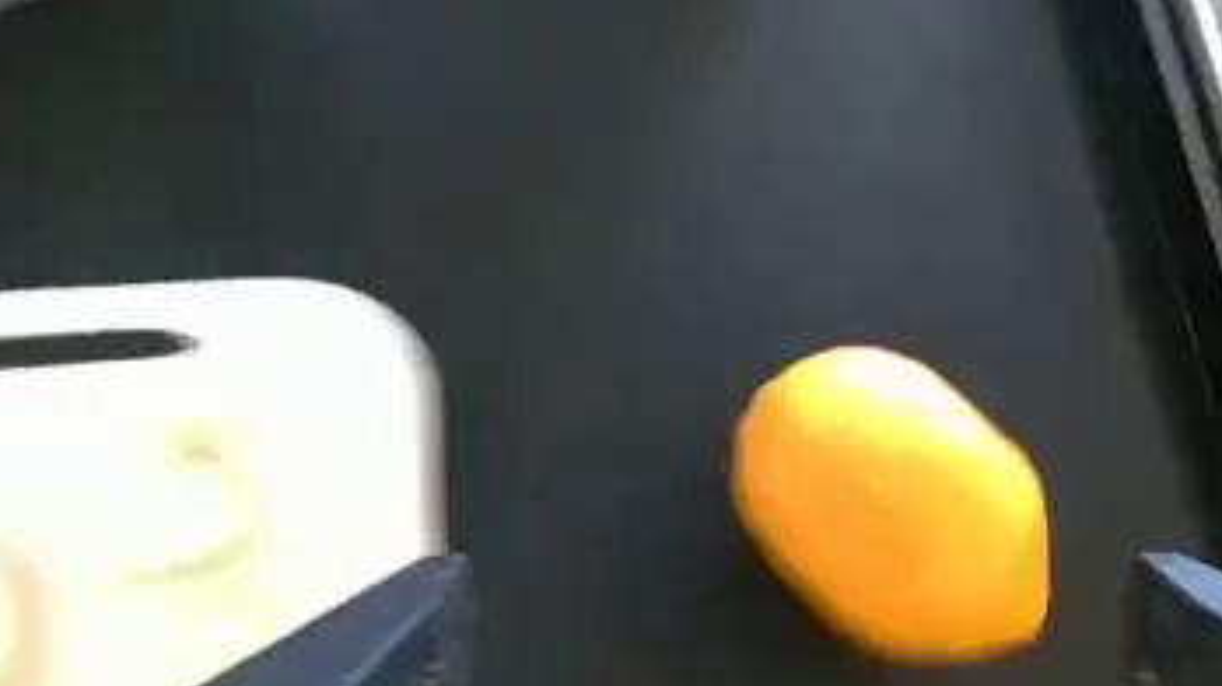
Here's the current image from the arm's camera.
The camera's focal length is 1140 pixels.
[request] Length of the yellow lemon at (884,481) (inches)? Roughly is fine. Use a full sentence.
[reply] The estimate for the length of the yellow lemon at (884,481) is 3 inches.
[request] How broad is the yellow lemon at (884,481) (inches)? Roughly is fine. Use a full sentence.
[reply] The real-world width of the yellow lemon at (884,481) is close to 2 inches.
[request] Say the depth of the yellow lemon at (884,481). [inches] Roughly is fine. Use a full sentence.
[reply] The camera's distance to the yellow lemon at (884,481) comes out to 9 inches.
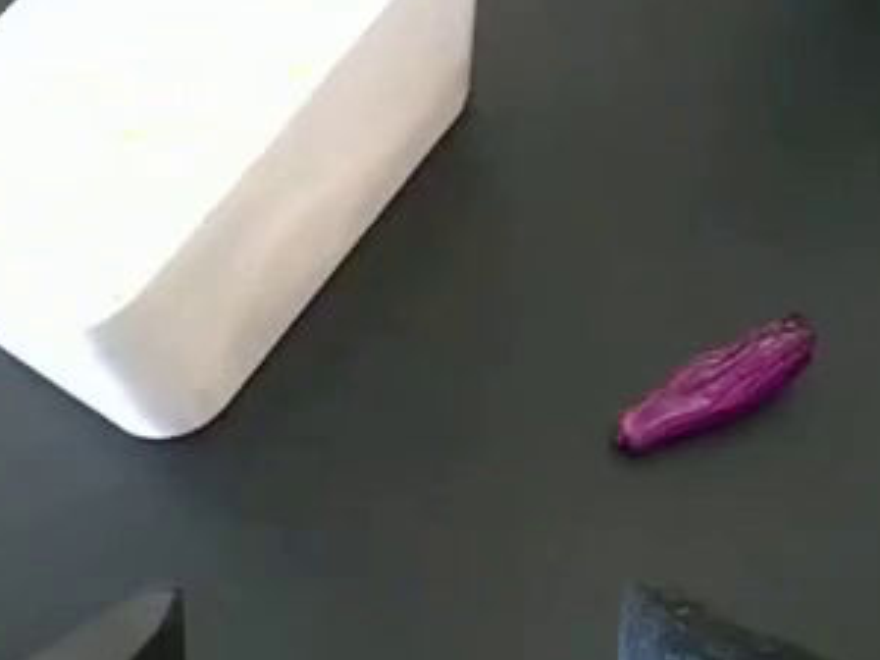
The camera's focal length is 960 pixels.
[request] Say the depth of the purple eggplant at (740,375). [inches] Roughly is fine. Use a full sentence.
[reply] The camera's distance to the purple eggplant at (740,375) comes out to 10 inches.
